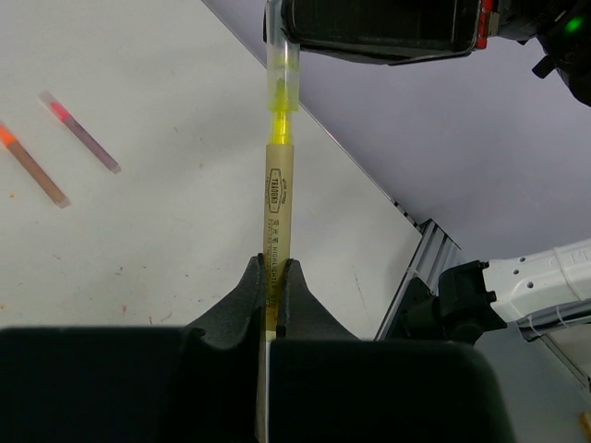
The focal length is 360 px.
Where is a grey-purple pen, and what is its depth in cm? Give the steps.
Pixel: (48, 99)
Opposite edges: (41, 92), (119, 172)
Apparent size = sqrt((119 - 41)^2 + (172 - 92)^2) = 112 px
Actual size: about 12.7 cm
Depth = focal length * actual size / apparent size = 360 * 12.7 / 112 = 40.8 cm
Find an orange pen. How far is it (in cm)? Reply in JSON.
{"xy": [65, 202], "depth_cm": 36.4}
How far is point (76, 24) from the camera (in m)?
0.49
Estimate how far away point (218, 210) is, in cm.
46.8
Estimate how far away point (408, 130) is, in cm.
68.3
